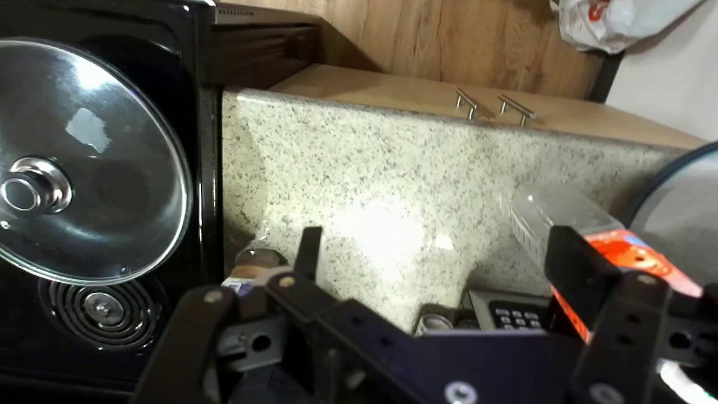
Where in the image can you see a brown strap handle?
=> can't see any brown strap handle
